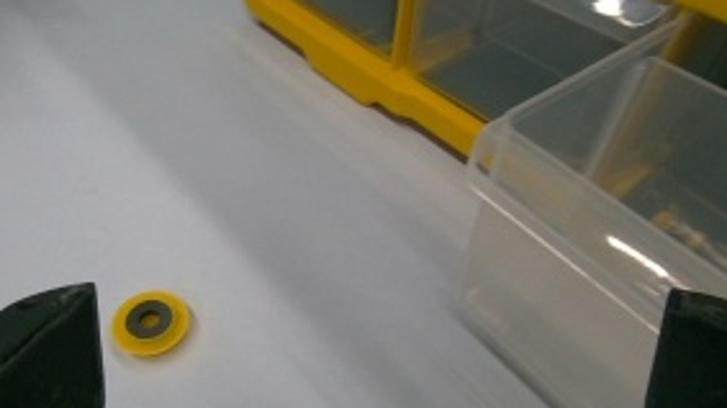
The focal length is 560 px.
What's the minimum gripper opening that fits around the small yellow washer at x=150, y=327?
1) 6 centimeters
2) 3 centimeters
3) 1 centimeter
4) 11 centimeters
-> 2
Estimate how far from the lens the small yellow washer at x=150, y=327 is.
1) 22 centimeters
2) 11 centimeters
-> 1
